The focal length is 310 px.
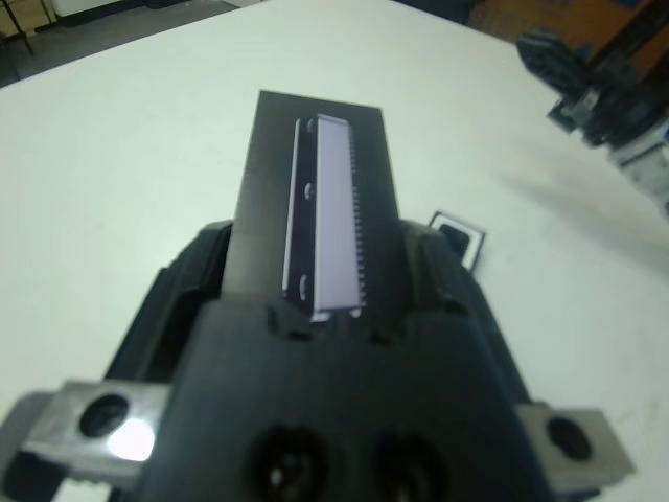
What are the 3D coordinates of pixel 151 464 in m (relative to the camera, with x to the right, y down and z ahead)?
(-0.021, 0.026, 0.038)

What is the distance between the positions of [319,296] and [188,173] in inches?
11.99

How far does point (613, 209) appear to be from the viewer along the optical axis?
38.0 centimetres

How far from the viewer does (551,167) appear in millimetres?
419

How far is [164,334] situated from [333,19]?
2.631ft

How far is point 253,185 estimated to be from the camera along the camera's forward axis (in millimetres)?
104

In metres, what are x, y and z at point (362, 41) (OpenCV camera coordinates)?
(0.087, -0.424, 0.615)

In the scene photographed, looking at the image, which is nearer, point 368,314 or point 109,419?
point 109,419

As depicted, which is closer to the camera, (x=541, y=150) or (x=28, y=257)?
(x=28, y=257)

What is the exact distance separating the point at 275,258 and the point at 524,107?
0.616 metres

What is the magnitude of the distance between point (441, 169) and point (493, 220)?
9.1cm

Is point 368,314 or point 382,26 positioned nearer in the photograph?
point 368,314

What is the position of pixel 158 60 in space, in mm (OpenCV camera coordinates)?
(-242, -291, 462)

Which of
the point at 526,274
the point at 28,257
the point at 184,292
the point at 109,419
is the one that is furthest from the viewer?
the point at 526,274

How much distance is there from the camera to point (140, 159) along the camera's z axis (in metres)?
0.337

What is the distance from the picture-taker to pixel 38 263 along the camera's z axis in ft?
0.822

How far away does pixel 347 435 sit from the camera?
4.2cm

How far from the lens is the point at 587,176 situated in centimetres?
41.8

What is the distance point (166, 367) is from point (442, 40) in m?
0.844

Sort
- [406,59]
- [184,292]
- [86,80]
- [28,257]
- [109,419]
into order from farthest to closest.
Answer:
1. [406,59]
2. [86,80]
3. [28,257]
4. [184,292]
5. [109,419]

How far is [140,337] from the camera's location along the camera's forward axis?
66 mm

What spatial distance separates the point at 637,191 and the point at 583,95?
0.238 metres

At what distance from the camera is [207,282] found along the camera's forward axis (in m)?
0.080
